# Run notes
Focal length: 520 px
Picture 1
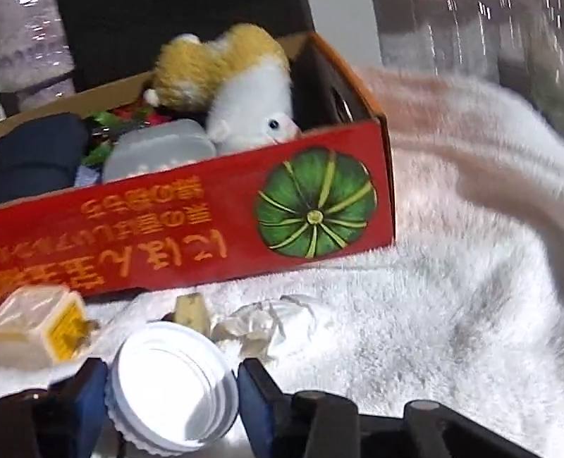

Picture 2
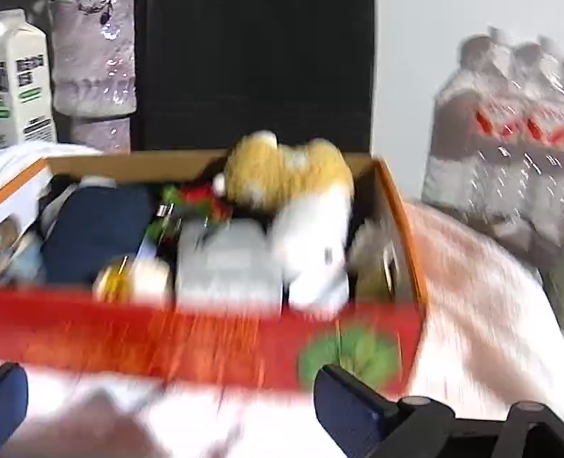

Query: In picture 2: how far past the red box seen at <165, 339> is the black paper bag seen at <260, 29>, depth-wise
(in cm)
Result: 24.1 cm
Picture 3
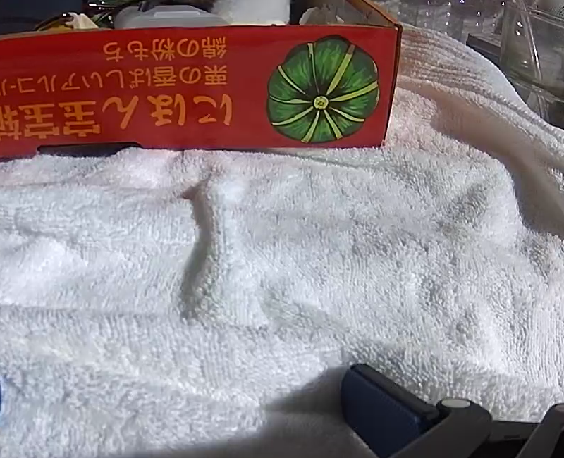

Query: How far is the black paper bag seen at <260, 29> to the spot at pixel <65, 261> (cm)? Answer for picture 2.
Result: 32.3 cm
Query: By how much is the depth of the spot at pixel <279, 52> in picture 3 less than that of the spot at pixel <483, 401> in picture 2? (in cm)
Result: 5.0 cm
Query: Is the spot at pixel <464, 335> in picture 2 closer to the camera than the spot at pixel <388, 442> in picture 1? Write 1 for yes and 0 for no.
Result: 0
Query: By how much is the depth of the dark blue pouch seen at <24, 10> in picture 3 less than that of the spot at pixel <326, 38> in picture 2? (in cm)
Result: 20.8 cm
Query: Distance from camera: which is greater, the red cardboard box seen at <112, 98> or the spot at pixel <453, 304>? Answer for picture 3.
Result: the red cardboard box seen at <112, 98>
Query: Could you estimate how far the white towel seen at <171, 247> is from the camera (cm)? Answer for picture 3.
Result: 19.6 cm
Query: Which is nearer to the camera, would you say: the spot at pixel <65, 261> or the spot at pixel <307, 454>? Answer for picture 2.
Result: the spot at pixel <307, 454>
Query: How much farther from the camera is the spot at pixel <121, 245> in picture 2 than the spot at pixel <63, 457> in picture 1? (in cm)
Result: 26.6 cm
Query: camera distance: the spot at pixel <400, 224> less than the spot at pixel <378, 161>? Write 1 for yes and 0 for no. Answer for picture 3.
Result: 1
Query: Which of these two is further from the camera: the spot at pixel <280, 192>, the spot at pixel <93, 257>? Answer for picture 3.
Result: the spot at pixel <280, 192>
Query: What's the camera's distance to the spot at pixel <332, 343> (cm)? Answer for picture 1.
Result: 21.8 cm
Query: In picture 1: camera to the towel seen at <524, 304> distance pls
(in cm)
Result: 21.0 cm
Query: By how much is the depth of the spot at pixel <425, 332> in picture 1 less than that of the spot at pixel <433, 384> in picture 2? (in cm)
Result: 9.5 cm
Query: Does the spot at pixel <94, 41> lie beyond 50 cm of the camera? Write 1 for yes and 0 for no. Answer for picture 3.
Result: 0
